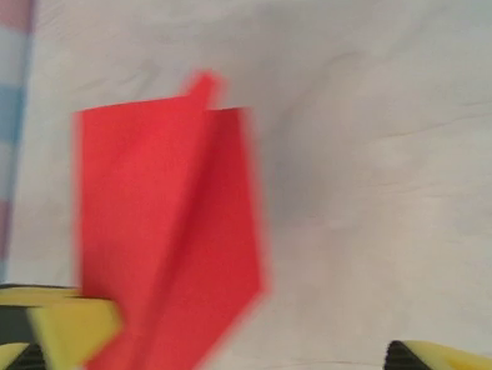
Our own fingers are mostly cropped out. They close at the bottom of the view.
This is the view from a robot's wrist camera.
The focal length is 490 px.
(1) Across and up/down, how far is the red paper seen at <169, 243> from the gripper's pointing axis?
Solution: left: 0.8 in / down: 2.2 in
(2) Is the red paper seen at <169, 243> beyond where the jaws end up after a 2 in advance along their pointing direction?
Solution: yep
